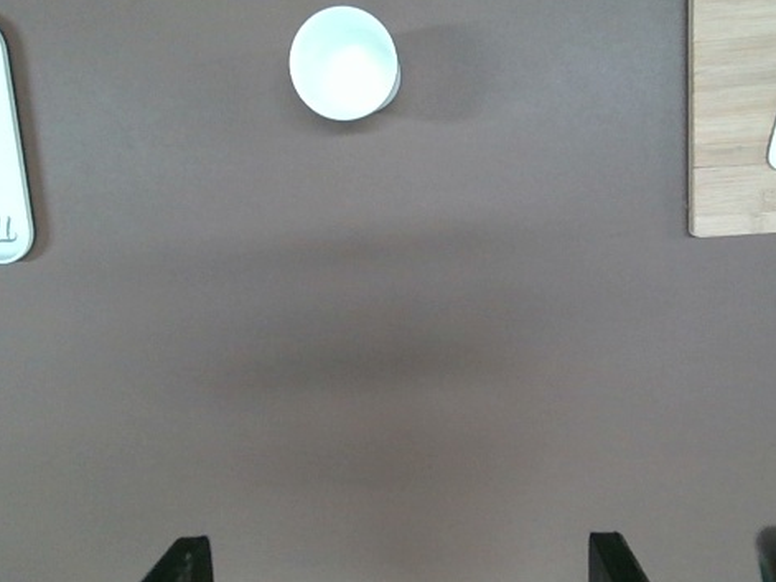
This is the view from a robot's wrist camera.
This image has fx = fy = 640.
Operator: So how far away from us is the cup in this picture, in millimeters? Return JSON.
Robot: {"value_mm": 484}
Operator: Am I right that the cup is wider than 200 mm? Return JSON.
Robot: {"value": false}
